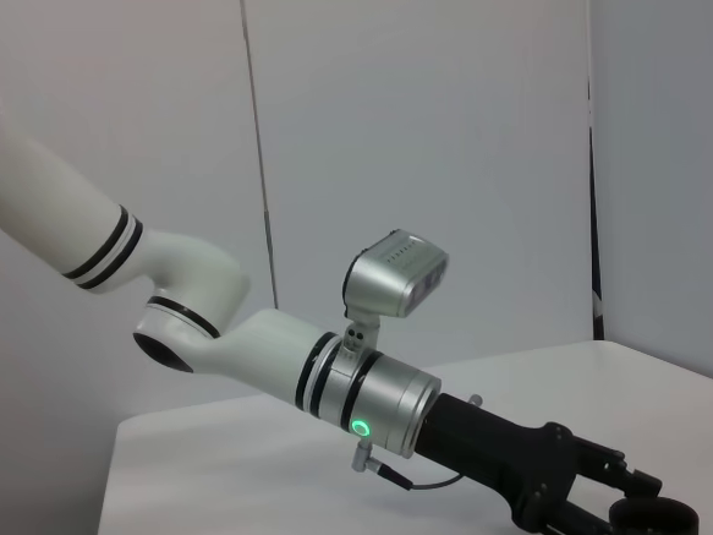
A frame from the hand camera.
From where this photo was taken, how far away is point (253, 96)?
0.78 meters
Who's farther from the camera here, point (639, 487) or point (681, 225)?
point (681, 225)
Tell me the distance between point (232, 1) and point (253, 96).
0.09 meters
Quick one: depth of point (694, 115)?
0.75 meters
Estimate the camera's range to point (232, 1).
0.76 meters
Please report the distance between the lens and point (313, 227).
0.83 meters
